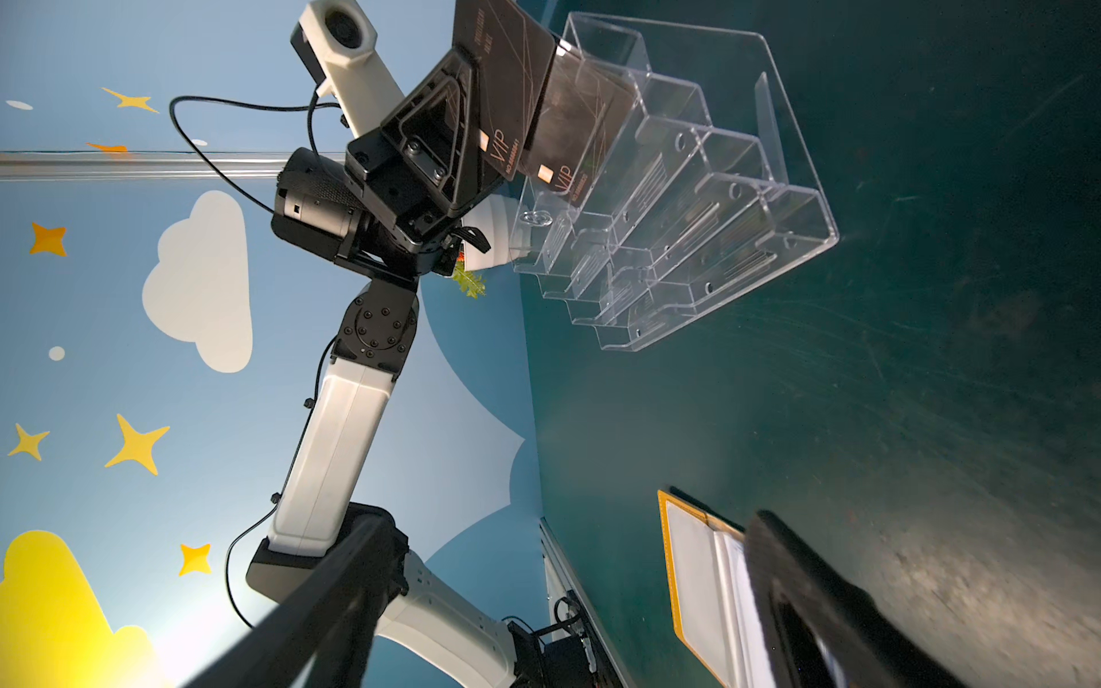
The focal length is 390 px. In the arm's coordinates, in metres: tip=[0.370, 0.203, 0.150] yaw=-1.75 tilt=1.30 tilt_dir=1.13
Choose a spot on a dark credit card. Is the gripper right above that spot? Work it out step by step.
Dark credit card: at (586, 98)
Where the gripper would land: (939, 444)
Error right in the image ≈ -0.107 m
Error up in the image ≈ 0.123 m
Image right, in the arm's axes = (cos(yaw), sin(yaw)) = (cos(-1.75), sin(-1.75)) = (-0.178, -0.984)
Image up, in the arm's axes = (-sin(yaw), cos(yaw)) = (0.984, -0.178)
Move = error right × image right + error up × image up = -0.107 × (-0.178, -0.984) + 0.123 × (0.984, -0.178) = (0.140, 0.083) m
New position = tip + move = (0.370, 0.203) + (0.140, 0.083) = (0.510, 0.286) m
Distance to move = √(0.140² + 0.083²) = 0.163 m
Lined up (within 0.02 m)? 0.163 ≥ 0.02, so no
